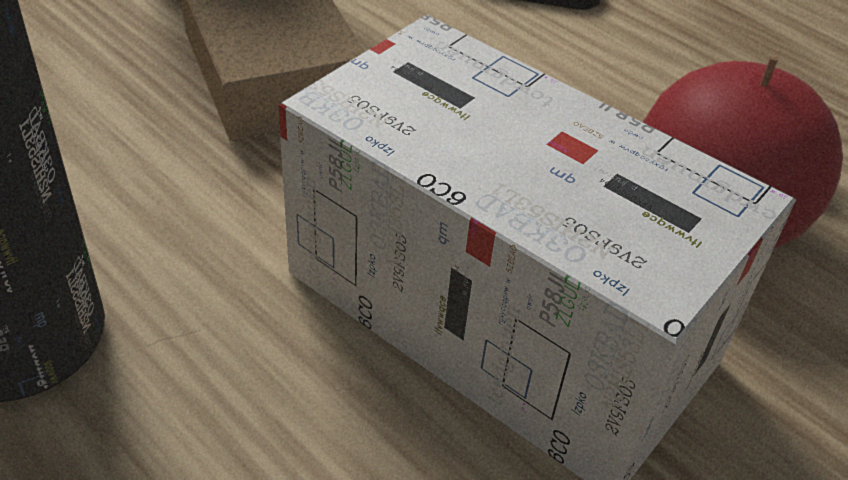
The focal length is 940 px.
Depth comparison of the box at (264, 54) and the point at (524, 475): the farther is the box at (264, 54).
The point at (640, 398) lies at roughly 9.2 inches from the camera.
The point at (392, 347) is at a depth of 11.8 inches.
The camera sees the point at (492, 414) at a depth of 11.1 inches.
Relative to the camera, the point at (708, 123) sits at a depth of 11.8 inches.
